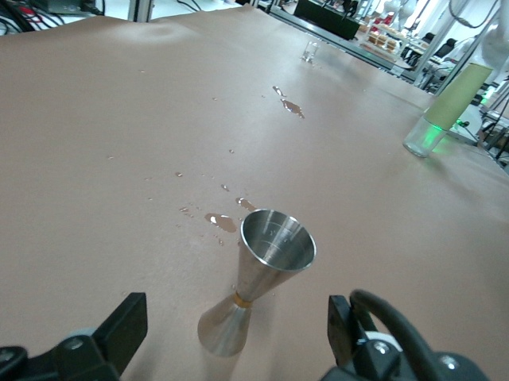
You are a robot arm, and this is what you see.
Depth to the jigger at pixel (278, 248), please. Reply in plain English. It's 20.5 cm away.
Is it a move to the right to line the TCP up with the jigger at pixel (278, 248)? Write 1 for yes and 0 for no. 1
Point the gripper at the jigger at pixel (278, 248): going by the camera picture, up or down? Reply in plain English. Up, in the image.
